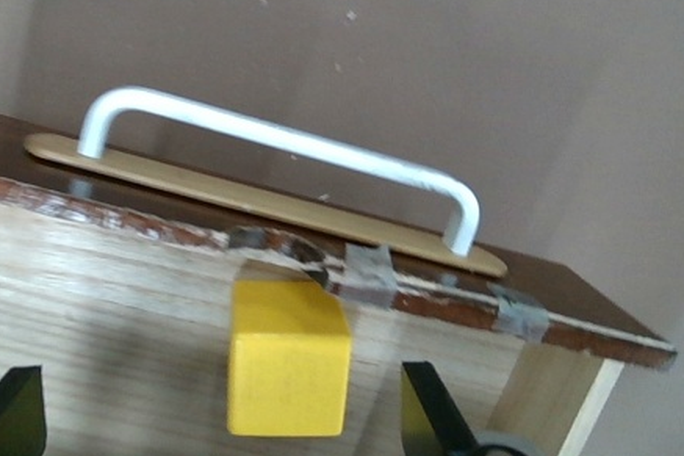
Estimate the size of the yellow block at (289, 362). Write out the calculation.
Real size ≈ 6.5 cm
Endpoints: (287, 437), (292, 281)
Size in pixels = √((292 − 287)² + (437 − 281)²) = 156 px
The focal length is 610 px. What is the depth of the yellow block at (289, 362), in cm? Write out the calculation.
Distance from the camera = focal length × real size / size in pixels = 610 × 6.5 / 156 = 25.4 cm
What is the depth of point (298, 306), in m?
0.262
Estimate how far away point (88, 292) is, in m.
0.282
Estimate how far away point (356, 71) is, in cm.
38.2
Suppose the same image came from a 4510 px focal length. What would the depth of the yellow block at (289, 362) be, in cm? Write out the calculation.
Distance from the camera = focal length × real size / size in pixels = 4510 × 6.5 / 156 = 187.9 cm
